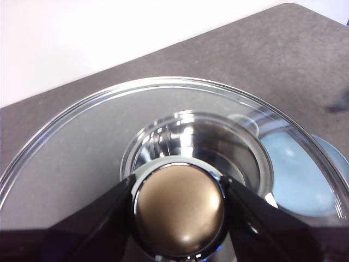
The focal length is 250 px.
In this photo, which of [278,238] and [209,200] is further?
[209,200]

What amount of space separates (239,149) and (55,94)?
692 mm

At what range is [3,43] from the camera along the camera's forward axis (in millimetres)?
601

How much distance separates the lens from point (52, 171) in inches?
7.02

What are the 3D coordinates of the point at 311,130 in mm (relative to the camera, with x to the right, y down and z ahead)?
(321, -3, 600)

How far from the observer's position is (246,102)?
20.2 cm

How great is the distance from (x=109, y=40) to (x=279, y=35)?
1.902 ft

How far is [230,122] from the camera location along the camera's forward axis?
19.7 cm

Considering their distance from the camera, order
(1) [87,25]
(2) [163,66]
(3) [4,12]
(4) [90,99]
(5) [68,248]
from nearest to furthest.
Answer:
(5) [68,248] → (4) [90,99] → (3) [4,12] → (1) [87,25] → (2) [163,66]

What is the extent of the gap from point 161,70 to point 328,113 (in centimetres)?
48.1

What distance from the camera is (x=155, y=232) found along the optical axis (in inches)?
3.89

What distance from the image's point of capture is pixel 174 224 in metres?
0.099

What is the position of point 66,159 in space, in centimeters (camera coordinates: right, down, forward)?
(-8.2, 2.1, 18.3)

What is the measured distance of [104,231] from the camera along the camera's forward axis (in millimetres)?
87

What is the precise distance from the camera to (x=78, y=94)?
28.88 inches

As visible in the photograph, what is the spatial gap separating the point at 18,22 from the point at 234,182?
686 millimetres

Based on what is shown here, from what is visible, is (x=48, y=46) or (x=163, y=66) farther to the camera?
(x=163, y=66)
